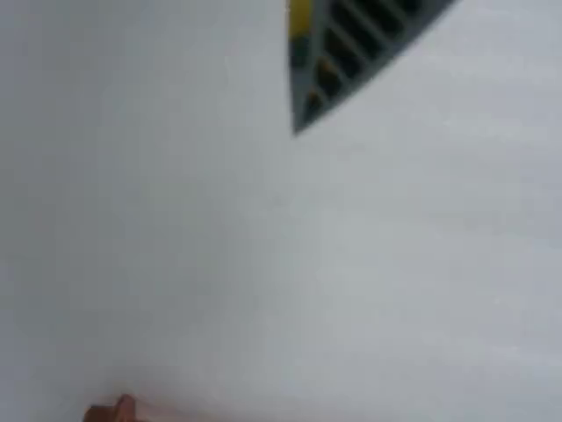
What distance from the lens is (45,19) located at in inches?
8.46

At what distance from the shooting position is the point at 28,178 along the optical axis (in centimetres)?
20.4

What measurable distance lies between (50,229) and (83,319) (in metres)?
0.048

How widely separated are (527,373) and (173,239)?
0.191 meters

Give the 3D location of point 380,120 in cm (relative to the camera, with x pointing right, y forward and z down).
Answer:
(5.9, 21.6, -4.6)

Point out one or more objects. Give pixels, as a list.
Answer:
- bolts [111,411]

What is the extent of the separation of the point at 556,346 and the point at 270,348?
14.7 cm

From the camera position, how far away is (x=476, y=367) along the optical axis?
0.200 m

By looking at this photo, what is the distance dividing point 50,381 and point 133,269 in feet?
0.211

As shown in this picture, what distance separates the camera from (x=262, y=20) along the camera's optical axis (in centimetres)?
22.0

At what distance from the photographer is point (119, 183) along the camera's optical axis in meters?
0.205

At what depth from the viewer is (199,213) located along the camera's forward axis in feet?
0.672

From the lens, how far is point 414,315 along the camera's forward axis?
7.96 inches

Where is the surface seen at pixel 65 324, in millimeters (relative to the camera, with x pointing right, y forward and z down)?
(-100, 195, 58)

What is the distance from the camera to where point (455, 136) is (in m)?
0.216
